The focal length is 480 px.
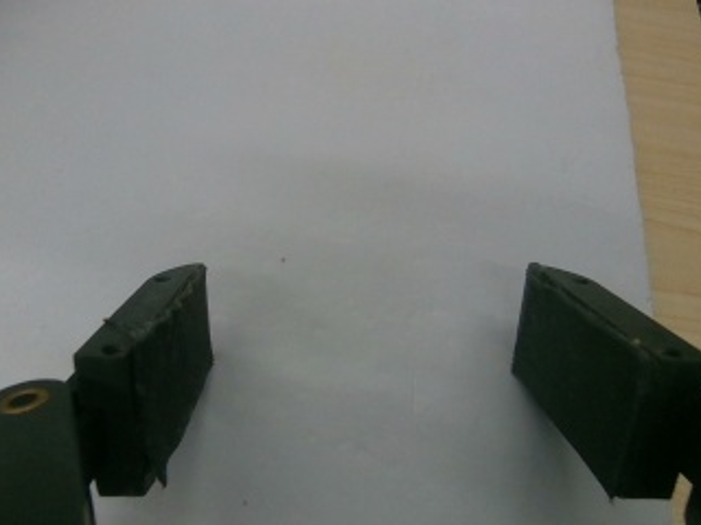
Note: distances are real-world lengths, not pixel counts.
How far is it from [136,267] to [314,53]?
0.098 m

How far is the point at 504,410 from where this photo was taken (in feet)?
0.293

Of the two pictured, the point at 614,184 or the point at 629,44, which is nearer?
the point at 614,184

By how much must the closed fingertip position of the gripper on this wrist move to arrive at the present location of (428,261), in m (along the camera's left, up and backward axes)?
(-0.017, 0.007, -0.001)

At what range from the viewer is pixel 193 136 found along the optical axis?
13.5cm

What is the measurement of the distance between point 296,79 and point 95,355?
11.6cm

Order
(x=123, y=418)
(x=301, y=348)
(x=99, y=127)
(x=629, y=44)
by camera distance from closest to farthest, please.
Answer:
1. (x=123, y=418)
2. (x=301, y=348)
3. (x=99, y=127)
4. (x=629, y=44)

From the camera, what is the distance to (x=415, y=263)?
0.106 meters

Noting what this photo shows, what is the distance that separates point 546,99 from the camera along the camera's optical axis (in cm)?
15.3

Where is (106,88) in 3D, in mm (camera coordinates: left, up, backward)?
(76, 54, -143)

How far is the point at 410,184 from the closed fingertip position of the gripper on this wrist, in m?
0.037

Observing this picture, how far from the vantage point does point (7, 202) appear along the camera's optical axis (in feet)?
0.393

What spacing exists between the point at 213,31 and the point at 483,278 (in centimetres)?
12.4

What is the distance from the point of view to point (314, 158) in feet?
0.440

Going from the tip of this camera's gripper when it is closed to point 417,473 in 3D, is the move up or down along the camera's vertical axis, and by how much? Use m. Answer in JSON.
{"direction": "down", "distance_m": 0.030}

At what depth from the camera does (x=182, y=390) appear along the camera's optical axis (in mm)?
76

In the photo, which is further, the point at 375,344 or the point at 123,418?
the point at 375,344

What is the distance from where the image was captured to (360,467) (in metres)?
0.082

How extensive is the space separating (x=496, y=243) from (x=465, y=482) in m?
0.062

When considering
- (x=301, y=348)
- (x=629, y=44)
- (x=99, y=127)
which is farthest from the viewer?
(x=629, y=44)

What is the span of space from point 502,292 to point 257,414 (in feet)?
0.193

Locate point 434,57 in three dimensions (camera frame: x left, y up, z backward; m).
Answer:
(-0.028, 0.068, -0.160)

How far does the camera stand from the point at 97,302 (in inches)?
3.65

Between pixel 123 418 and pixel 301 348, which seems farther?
pixel 301 348

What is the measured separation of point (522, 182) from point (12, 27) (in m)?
0.176

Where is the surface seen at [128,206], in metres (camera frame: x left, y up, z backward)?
(0.058, 0.015, -0.120)

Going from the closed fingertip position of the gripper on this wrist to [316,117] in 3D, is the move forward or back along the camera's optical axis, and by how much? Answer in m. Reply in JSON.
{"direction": "forward", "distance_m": 0.030}
